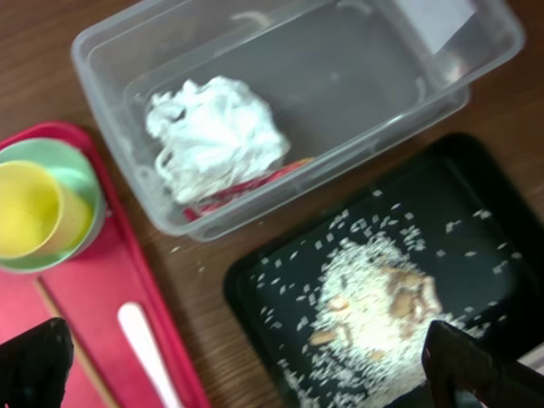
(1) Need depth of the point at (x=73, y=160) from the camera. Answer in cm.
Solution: about 32 centimetres
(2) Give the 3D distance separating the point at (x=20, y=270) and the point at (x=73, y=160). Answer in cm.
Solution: about 10 centimetres
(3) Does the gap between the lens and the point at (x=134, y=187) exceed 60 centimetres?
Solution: no
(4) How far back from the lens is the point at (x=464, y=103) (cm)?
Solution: about 38 centimetres
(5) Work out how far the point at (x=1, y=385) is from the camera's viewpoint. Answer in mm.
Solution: about 66 millimetres
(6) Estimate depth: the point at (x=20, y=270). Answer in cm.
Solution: about 27 centimetres
